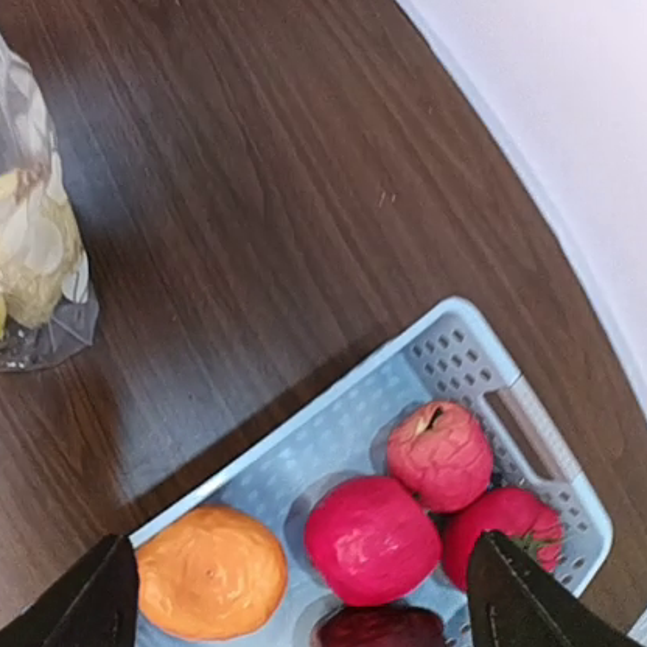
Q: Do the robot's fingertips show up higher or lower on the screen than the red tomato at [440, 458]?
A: Lower.
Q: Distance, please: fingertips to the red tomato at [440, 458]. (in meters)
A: ~0.213 m.
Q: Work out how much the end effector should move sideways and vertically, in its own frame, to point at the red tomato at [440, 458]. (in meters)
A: 0.081 m right, 0.118 m down.
